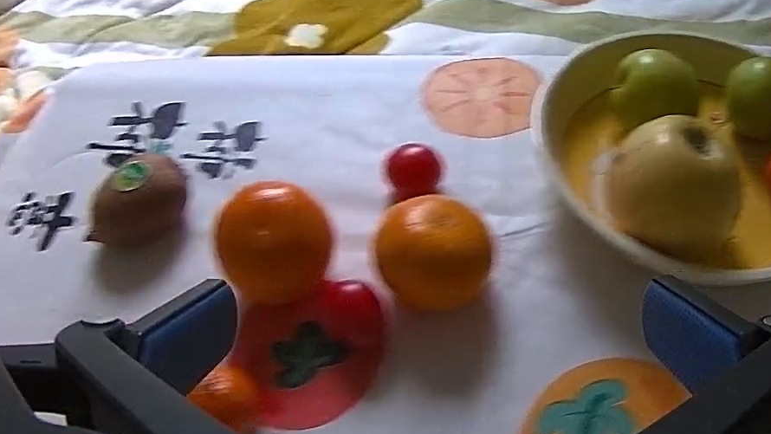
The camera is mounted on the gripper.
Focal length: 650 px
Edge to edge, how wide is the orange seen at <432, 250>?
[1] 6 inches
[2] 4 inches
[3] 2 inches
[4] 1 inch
3
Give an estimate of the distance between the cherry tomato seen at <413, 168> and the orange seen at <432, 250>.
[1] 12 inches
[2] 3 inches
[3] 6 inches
2
